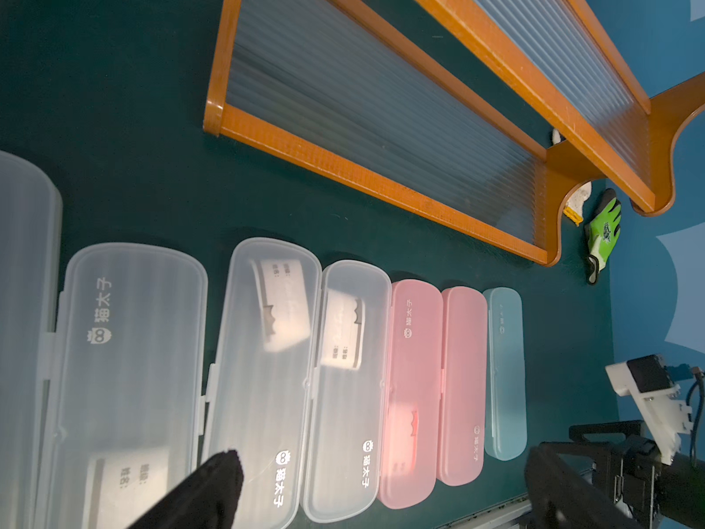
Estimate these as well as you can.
What's the distance between the gripper's fingertips and the logo at (97, 335)? Reply in plain English. -> Measured from the fingertips, the logo at (97, 335) is 19.7 centimeters away.
Where is the labelled case at (411, 421) left-right relative to the gripper fingers, and how far? Reply in plain English. -> The lateral shift required before the jaws line up with the labelled case at (411, 421) is 2.7 centimeters right.
Depth of the labelled case at (411, 421) from the viewer? Reply in plain English. -> The labelled case at (411, 421) is at a depth of 31.0 centimeters.
